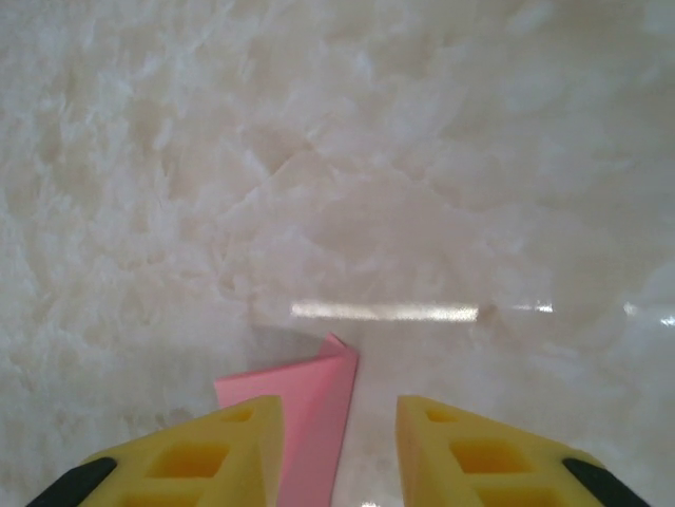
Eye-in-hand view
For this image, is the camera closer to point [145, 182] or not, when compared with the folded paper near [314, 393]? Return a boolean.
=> false
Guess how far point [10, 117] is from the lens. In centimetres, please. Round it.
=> 39
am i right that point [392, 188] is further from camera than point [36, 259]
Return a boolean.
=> false
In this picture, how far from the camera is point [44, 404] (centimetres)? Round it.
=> 35
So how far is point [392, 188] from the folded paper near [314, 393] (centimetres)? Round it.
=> 11
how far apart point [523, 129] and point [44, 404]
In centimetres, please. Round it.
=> 42
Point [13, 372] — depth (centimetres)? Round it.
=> 38
